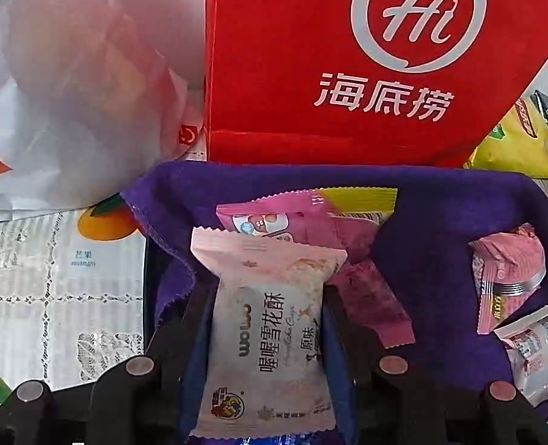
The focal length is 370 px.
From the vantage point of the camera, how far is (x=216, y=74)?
192mm

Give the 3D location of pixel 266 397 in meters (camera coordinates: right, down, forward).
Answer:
(-0.002, 0.053, 0.103)

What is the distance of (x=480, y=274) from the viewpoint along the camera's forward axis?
24.2 cm

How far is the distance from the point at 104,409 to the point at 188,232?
15.8 centimetres

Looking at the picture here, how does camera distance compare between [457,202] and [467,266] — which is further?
[457,202]

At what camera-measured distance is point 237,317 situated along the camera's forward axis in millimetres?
105

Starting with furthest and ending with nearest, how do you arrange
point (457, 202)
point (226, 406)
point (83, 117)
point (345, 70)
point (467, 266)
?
point (457, 202), point (467, 266), point (345, 70), point (83, 117), point (226, 406)

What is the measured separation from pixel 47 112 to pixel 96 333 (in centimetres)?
13.0

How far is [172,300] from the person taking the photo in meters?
0.188

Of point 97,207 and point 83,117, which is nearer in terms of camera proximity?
point 83,117

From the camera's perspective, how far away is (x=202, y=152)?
0.937 feet

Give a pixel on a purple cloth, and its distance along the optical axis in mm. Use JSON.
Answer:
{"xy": [440, 217], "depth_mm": 282}

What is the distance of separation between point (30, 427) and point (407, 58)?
232 millimetres

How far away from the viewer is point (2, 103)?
0.415 ft

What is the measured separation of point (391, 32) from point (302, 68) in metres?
0.055

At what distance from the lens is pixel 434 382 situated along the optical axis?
0.236 ft

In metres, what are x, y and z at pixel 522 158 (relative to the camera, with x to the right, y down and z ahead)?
(0.251, -0.061, 0.309)

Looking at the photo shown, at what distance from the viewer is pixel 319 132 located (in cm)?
24.3
